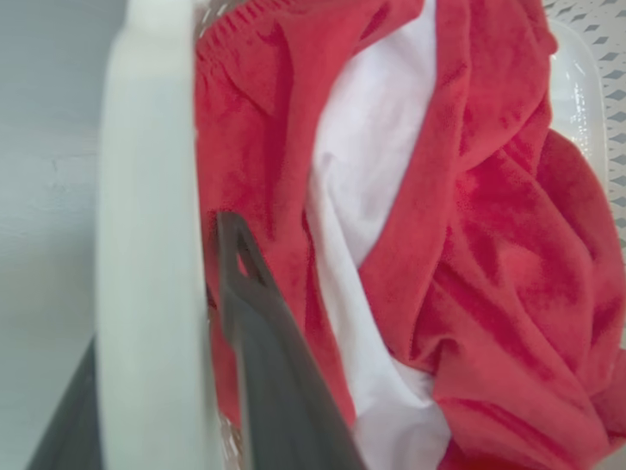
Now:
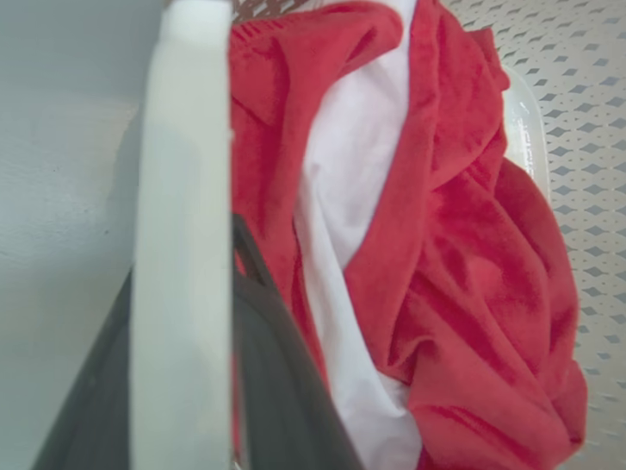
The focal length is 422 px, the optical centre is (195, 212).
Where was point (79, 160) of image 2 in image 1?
[80, 140]
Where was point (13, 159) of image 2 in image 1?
[4, 141]
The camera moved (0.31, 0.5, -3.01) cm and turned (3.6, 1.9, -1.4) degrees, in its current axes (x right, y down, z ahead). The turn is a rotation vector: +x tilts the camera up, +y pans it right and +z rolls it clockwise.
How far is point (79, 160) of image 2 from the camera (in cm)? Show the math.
In image 1: (80, 140)
Lens distortion: small
With the camera's turn undone = (80, 140) rotated by (-3.6, -1.9, 1.4) degrees = (67, 164)
Parallax in x = 67 - 79 = -12 px
Pixels from centre = 67 - 195 = -128 px
Depth = (focal length * move right - pixels from centre * move ahead) / parallax = (422 * 0.31 - (-128) * (-3.01)) / (-12) = (130.82 - 385.28) / (-12) = -254.46 / (-12) = 21.2 cm
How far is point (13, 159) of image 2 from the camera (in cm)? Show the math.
In image 1: (4, 141)
Lens distortion: small
With the camera's turn undone = (4, 141) rotated by (-3.6, -1.9, 1.4) degrees = (-10, 162)
Parallax in x = -10 - 13 = -23 px
Pixels from centre = -10 - 195 = -205 px
Depth = (focal length * move right - pixels from centre * move ahead) / parallax = (422 * 0.31 - (-205) * (-3.01)) / (-23) = (130.82 - 617.05) / (-23) = -486.23 / (-23) = 21.1 cm
